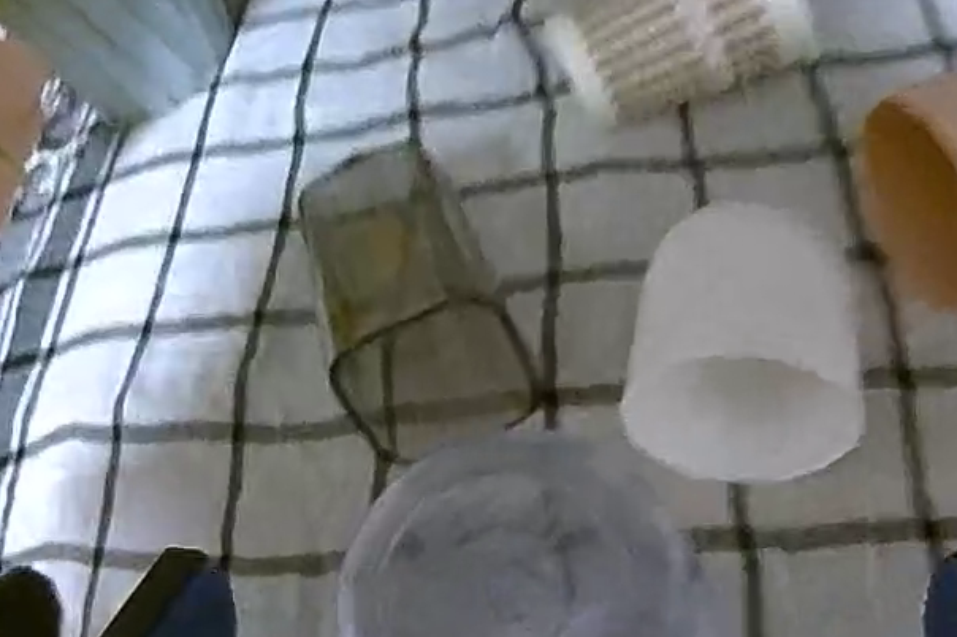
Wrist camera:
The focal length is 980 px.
closer: the ribbed blue pot or the white cup at (x=743, y=374)	The white cup
the white cup at (x=743, y=374) real width	6.2 centimeters
